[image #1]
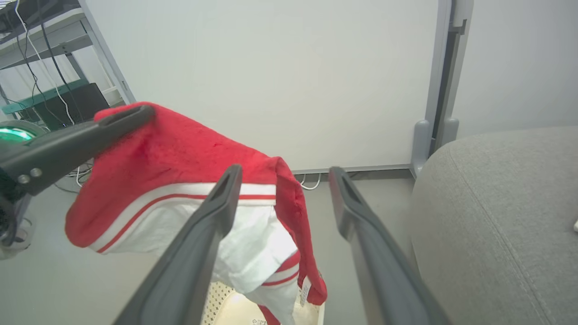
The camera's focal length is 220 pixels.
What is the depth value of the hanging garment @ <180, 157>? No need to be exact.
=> That's 6in.
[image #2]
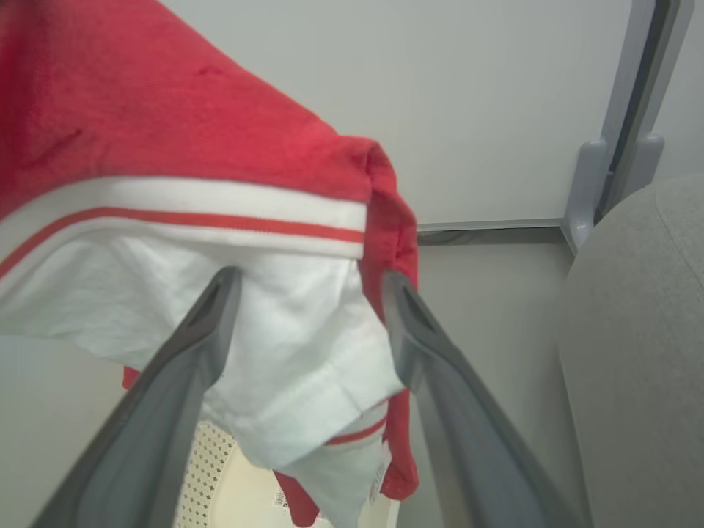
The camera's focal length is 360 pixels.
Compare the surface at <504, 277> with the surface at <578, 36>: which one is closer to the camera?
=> Looks like the surface at <578, 36>.
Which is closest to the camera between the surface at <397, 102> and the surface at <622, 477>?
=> The surface at <622, 477> is nearer the lens.
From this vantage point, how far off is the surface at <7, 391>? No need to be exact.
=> Looks like 28in.
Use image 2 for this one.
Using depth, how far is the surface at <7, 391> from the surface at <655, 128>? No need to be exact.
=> Approximately 53in.
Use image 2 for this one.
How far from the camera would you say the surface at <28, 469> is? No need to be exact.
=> Roughly 22in from the viewpoint.
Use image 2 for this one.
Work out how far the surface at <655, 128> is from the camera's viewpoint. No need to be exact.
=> About 23in.
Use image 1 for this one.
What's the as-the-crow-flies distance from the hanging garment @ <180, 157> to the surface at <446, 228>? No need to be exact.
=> It comes to 14in.
